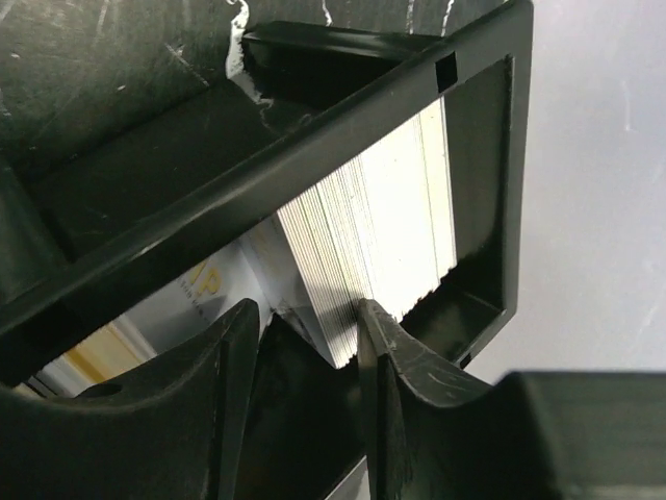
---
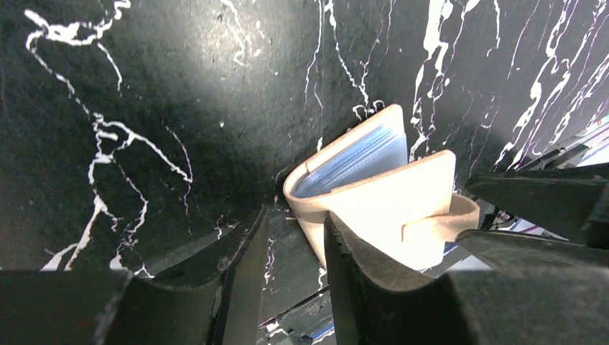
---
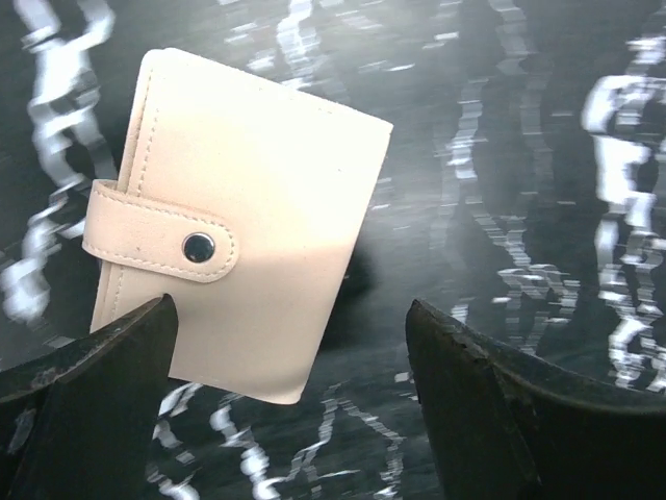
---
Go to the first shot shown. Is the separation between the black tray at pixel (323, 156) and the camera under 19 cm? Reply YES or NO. YES
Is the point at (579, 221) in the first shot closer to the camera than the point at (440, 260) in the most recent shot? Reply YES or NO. NO
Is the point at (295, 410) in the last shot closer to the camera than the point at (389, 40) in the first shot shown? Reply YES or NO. NO
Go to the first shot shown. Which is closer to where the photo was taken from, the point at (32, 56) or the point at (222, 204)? point at (222, 204)
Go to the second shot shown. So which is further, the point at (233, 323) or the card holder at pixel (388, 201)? card holder at pixel (388, 201)
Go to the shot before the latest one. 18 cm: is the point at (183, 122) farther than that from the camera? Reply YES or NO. NO
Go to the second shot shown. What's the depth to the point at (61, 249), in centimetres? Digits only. 11.1
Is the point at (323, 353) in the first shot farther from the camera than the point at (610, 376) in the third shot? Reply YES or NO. NO
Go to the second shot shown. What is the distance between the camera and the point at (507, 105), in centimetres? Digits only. 23.8
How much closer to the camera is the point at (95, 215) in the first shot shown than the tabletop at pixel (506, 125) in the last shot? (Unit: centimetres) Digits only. 6.2
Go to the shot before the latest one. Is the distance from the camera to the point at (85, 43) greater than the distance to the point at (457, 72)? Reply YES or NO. NO
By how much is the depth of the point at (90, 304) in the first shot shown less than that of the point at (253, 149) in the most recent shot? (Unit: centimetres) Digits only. 5.9
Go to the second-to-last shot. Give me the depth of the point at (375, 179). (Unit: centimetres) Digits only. 13.9
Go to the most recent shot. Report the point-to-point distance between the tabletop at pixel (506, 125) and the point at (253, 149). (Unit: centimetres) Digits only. 9.3
